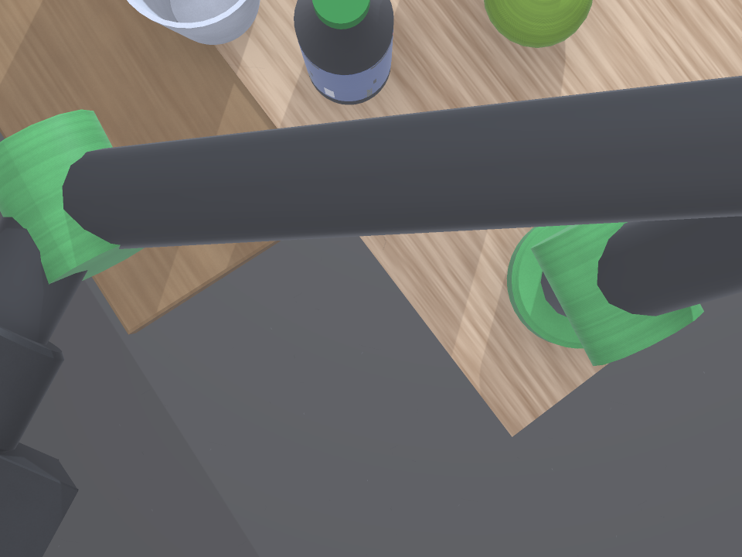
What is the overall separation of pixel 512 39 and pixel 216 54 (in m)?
0.20

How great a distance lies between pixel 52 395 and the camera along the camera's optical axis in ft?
5.40

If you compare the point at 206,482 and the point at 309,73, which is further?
the point at 206,482

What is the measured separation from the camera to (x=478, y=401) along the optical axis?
1.64 meters

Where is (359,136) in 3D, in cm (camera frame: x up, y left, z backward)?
(5.9, 0.5, -48.6)

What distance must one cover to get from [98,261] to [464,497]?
1134mm

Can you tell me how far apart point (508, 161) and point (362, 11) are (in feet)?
0.60

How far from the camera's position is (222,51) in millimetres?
773

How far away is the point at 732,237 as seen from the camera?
0.49 meters

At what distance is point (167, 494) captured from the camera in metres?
1.65

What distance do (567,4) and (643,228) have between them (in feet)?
0.68

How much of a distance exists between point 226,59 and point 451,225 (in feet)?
1.14

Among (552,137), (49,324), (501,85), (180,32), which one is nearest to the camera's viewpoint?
(552,137)

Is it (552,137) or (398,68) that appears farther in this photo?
(398,68)

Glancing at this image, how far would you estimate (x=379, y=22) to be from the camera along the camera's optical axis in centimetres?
63.0

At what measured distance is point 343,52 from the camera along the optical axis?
63.2 centimetres

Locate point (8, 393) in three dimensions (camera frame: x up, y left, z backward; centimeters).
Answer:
(-5.6, 17.7, -56.7)

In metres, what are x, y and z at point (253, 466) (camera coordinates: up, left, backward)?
(-0.266, 0.167, -1.644)

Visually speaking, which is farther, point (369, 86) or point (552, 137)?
point (369, 86)

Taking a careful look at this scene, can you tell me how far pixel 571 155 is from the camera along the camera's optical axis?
1.421ft

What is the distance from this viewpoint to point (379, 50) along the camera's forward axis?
645 mm

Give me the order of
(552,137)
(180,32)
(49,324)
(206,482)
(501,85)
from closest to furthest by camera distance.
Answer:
(552,137) → (49,324) → (180,32) → (501,85) → (206,482)

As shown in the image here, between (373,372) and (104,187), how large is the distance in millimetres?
1112
